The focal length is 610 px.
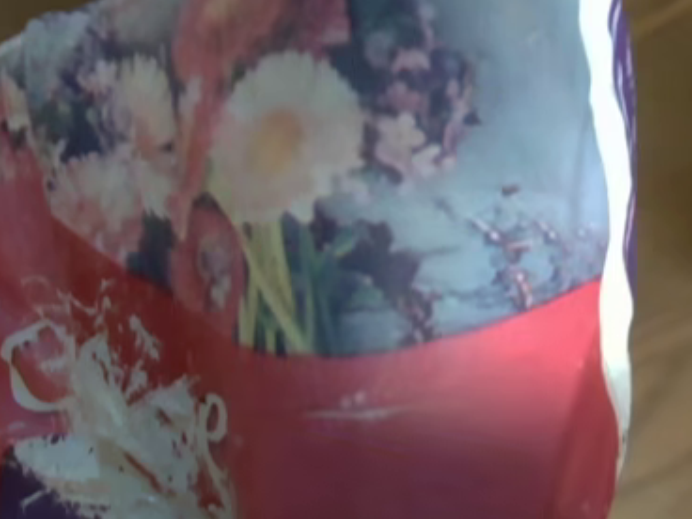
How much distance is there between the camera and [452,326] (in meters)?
0.068

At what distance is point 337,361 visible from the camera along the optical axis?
0.070m

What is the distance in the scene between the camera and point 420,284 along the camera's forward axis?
0.228 feet

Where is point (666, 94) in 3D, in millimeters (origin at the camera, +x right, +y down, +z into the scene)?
(195, -101, 356)

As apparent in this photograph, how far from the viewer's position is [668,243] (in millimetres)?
346

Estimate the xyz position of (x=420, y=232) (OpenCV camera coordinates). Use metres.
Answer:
(0.009, -0.003, 0.071)

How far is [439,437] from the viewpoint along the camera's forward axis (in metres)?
0.066

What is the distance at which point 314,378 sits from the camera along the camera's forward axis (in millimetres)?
70

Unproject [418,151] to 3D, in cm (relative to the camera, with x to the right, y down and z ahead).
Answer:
(0.9, -1.3, 7.3)

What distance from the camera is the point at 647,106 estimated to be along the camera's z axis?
35.3 centimetres

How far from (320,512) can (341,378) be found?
0.049 feet

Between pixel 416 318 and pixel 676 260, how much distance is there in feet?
1.102

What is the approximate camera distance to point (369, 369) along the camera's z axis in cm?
6.8

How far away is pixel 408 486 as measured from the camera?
0.214ft

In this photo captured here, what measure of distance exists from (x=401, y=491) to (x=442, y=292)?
0.074ft
